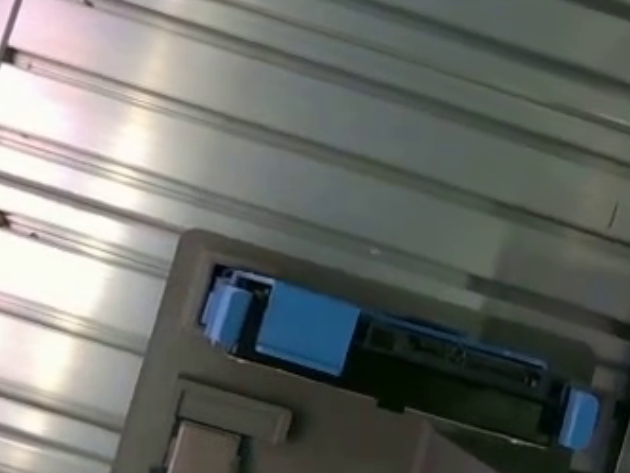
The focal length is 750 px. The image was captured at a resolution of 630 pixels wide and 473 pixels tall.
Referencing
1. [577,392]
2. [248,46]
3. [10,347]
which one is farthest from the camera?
[248,46]

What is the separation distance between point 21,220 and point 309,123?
153 millimetres

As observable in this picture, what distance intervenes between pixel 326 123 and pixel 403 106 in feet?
0.135

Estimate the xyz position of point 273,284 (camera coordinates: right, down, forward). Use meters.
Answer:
(-0.013, 0.014, 0.223)

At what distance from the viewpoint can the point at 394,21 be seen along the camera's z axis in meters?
0.394

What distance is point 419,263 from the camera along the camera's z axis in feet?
1.283

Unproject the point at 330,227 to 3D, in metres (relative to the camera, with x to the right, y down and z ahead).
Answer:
(0.007, -0.004, 0.385)

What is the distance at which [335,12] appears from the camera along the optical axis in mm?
390

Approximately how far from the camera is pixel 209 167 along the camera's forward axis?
1.234ft

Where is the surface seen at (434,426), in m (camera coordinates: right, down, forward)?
(0.058, 0.093, 0.380)

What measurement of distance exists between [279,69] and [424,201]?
0.100 m

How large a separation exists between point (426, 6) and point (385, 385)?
238 mm

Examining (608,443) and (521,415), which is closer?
(521,415)

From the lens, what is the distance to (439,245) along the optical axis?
0.393 m

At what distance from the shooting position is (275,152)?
15.03 inches

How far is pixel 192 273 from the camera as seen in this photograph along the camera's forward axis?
1.184 feet

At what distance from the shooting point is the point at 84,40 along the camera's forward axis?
0.368 metres

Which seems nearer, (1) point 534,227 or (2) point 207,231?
(2) point 207,231

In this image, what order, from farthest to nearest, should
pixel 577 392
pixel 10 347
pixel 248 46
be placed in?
pixel 248 46
pixel 10 347
pixel 577 392

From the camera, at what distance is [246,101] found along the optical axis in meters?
0.380

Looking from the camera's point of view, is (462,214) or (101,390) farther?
(462,214)

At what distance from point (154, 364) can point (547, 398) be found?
19.4cm

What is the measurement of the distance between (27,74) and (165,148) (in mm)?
79
